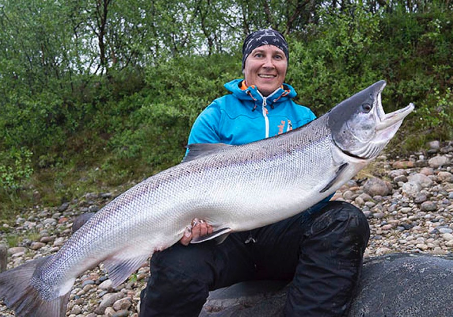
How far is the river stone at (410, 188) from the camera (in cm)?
569.9
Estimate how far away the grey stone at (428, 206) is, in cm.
521.5
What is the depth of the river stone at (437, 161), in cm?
631.2
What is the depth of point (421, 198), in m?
5.438
